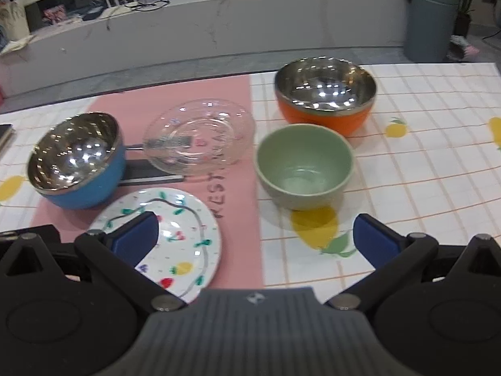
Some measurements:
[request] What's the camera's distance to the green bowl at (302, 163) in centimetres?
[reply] About 33.4 cm
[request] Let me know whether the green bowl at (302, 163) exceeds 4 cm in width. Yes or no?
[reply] Yes
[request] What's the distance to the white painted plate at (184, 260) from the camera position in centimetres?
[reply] About 26.7 cm
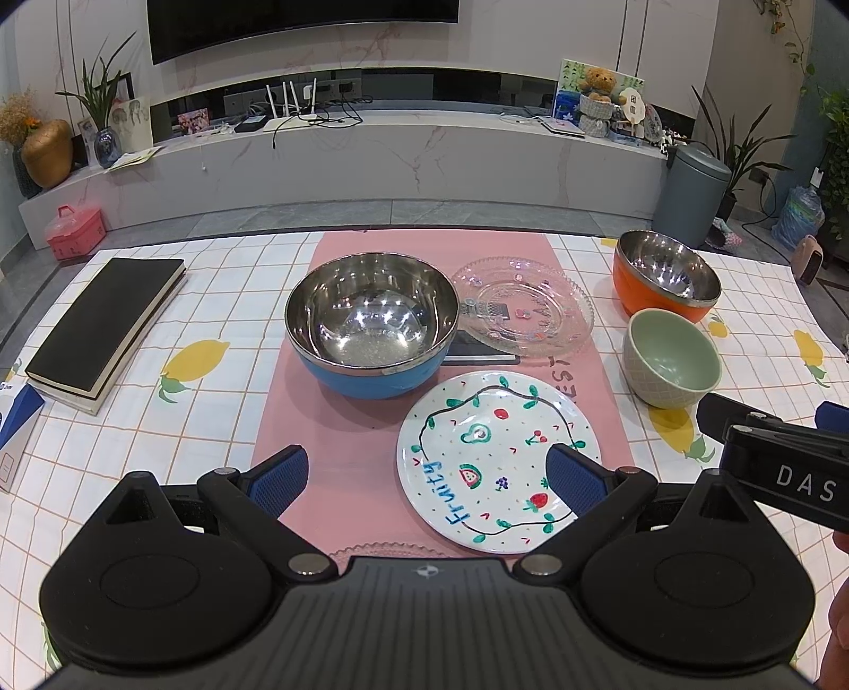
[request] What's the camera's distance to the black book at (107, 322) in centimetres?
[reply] About 33.4 cm
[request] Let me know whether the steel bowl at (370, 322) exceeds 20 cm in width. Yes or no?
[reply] No
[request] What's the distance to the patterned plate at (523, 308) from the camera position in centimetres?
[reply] About 40.0 cm
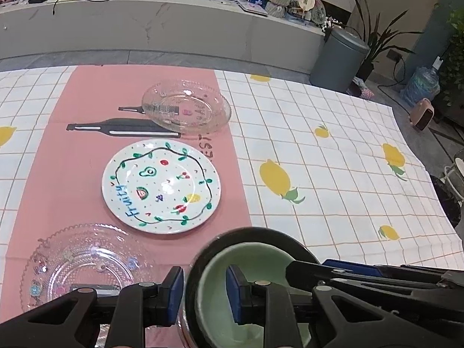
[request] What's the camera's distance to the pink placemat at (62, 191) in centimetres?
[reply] About 32.6 cm
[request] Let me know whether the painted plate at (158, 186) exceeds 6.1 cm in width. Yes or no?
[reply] Yes
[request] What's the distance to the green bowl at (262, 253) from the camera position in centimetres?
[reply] About 22.4 cm
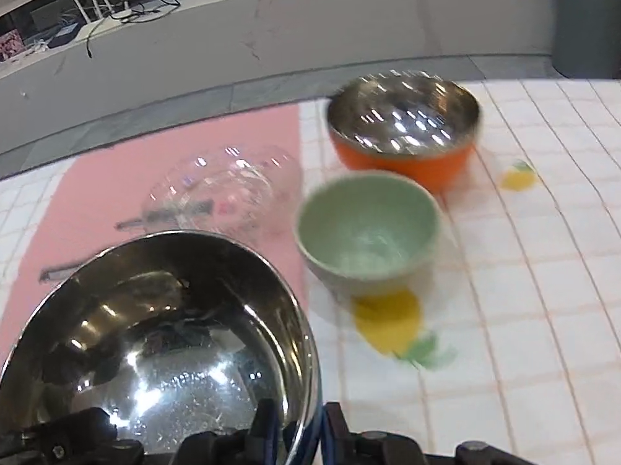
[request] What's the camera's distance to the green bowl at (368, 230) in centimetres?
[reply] About 34.4 cm
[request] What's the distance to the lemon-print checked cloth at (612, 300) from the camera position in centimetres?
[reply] About 29.3 cm
